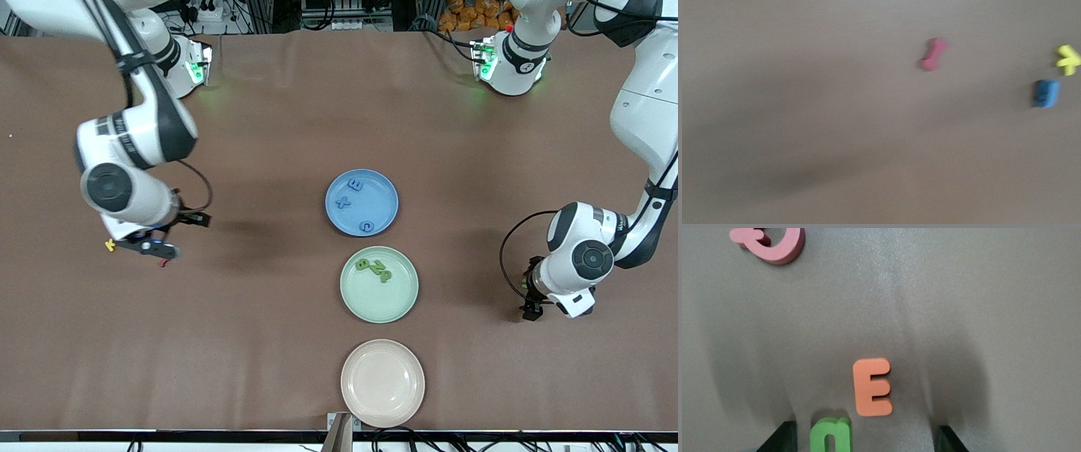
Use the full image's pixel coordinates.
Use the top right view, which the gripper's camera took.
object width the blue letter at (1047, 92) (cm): 2.8
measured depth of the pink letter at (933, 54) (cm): 30.4
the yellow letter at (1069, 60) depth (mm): 329
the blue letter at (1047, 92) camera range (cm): 33.1
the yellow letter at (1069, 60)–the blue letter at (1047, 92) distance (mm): 45
